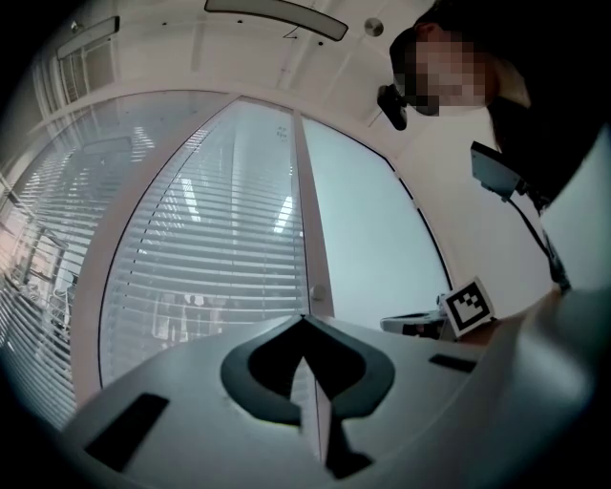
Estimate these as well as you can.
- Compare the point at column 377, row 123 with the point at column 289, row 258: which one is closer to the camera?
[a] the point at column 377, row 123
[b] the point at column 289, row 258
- b
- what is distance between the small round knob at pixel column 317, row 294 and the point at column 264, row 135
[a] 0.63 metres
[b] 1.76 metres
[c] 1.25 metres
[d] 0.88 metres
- a
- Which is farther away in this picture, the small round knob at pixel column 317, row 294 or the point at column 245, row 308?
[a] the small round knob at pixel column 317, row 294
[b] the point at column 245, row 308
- a
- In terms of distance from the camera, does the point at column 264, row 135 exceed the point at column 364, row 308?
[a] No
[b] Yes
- b
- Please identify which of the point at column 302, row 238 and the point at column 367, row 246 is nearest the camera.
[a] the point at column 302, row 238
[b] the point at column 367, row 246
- a
